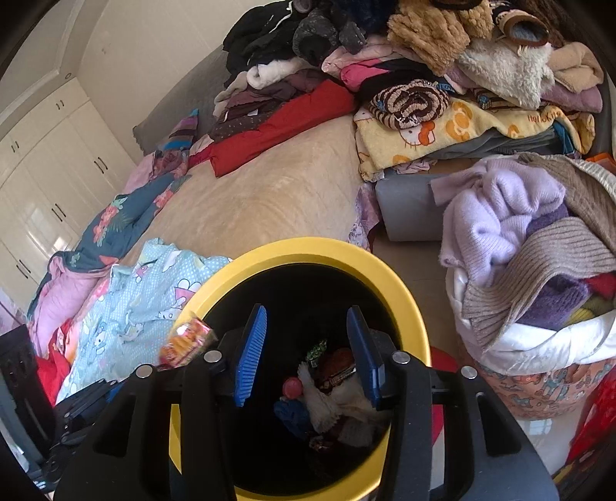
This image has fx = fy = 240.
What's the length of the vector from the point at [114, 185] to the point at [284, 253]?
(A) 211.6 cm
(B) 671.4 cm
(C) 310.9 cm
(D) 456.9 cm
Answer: C
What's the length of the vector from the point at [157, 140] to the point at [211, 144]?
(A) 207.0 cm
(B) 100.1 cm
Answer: B
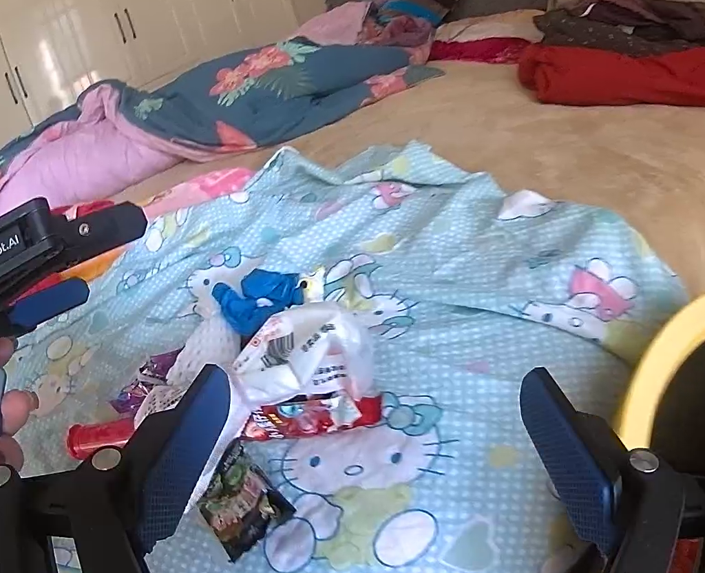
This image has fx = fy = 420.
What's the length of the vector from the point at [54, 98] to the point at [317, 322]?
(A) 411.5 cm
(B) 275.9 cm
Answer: B
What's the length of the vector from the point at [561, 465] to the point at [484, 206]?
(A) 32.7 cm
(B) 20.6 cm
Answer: A
